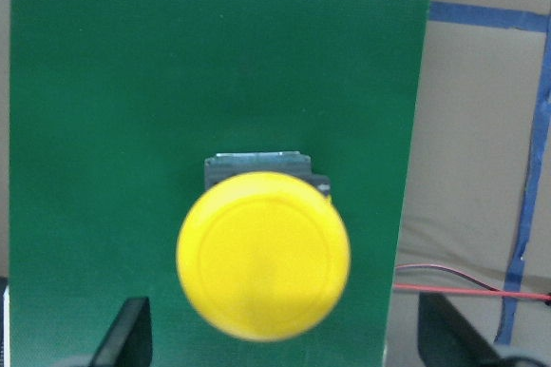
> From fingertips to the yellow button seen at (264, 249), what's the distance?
about 1.7 inches
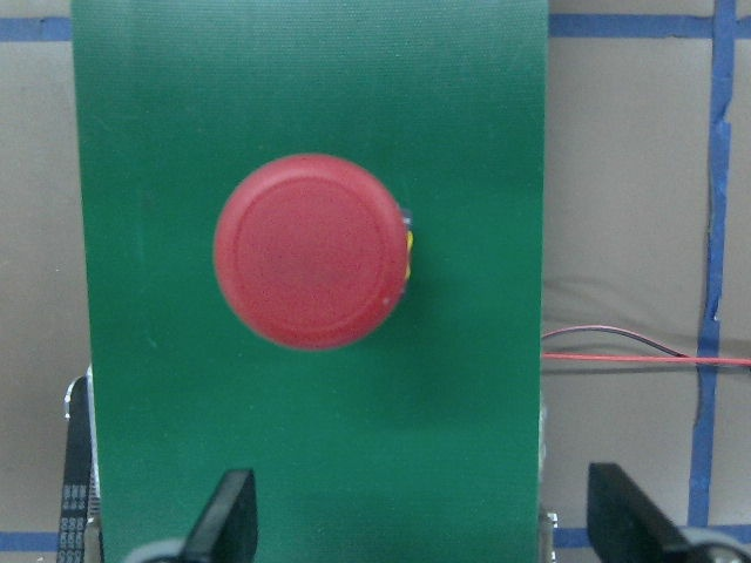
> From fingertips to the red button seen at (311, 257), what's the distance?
about 2.9 inches
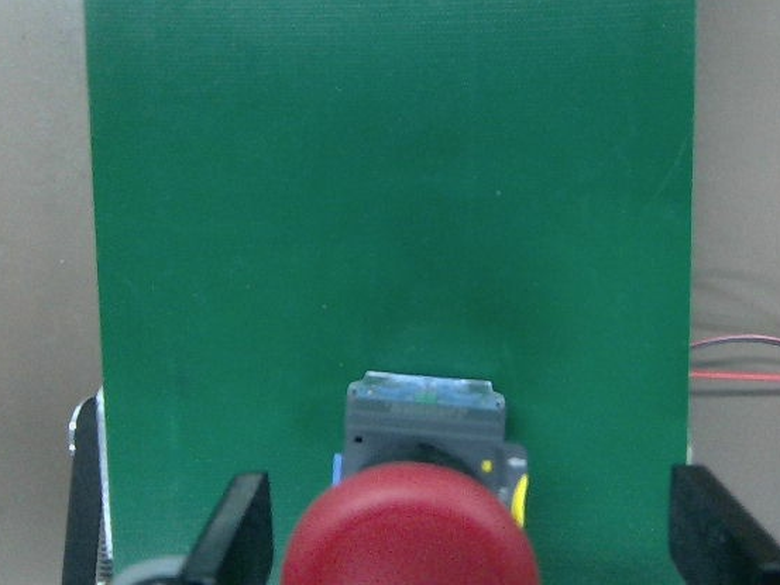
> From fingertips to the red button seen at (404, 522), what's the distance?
about 1.1 inches
